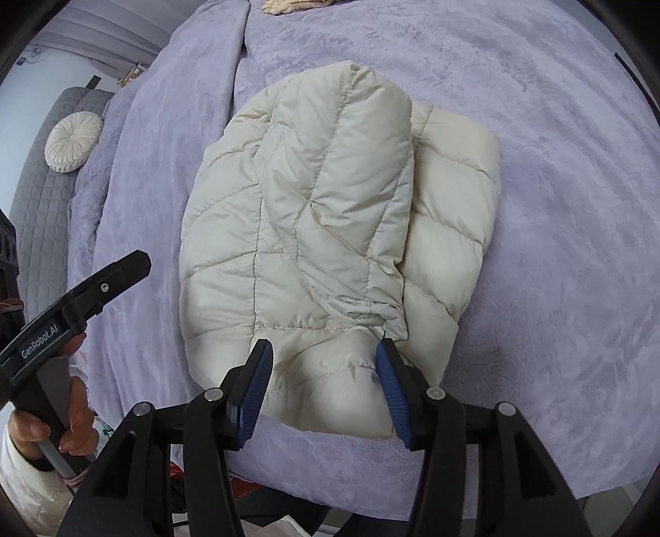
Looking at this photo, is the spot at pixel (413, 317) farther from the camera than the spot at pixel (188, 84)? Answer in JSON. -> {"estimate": false}
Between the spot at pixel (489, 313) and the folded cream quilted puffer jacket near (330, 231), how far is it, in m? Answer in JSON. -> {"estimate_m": 0.145}
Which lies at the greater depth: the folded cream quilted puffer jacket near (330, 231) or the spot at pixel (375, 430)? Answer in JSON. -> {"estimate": "folded cream quilted puffer jacket near (330, 231)"}
